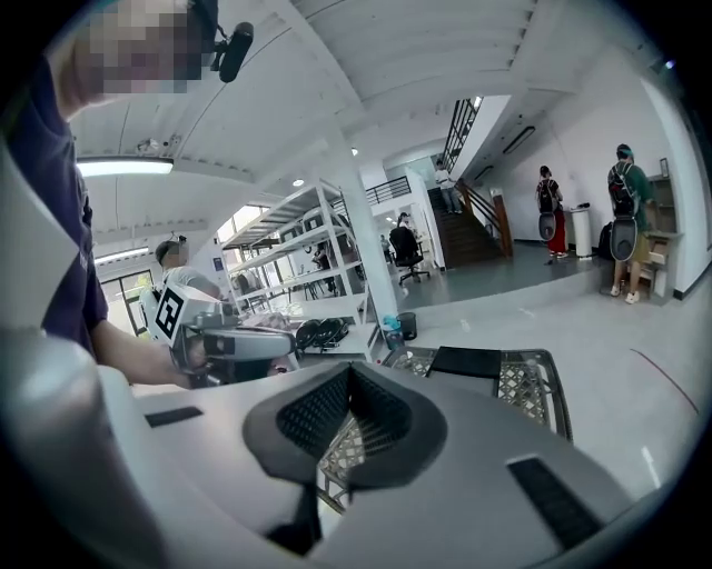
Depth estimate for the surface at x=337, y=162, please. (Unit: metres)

about 1.769 m

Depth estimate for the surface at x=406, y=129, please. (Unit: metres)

about 5.184 m

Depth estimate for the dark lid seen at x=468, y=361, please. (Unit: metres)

about 0.418 m

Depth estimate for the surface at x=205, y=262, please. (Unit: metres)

about 4.395 m

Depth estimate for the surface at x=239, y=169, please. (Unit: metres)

about 2.013 m

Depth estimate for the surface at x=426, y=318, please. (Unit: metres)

about 1.963 m

